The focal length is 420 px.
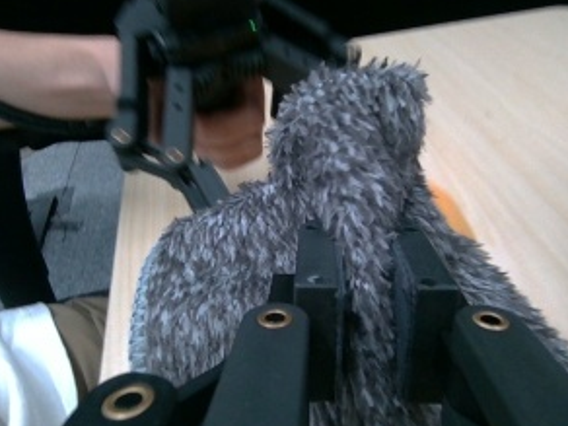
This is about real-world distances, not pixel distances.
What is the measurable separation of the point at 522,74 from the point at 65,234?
4.313 feet

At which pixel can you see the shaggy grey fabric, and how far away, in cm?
(341, 181), 9.2 cm

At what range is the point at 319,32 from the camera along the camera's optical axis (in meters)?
0.210

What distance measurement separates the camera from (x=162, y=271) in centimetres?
9.5

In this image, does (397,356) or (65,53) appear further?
(65,53)

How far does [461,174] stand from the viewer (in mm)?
335

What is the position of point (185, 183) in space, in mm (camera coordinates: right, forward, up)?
(-40, 176, 12)

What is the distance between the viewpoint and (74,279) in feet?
3.957

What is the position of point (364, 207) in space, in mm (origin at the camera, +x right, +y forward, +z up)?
(17, 90, 1)

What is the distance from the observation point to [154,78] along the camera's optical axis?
201mm

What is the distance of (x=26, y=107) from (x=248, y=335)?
329 millimetres

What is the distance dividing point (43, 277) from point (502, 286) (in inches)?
21.80

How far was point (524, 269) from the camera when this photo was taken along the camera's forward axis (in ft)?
0.853

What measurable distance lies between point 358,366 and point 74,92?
303mm

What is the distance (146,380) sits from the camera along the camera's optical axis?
0.195 feet

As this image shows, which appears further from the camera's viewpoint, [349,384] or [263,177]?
[263,177]

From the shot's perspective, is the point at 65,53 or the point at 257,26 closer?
the point at 257,26

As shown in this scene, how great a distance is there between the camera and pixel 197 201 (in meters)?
0.171
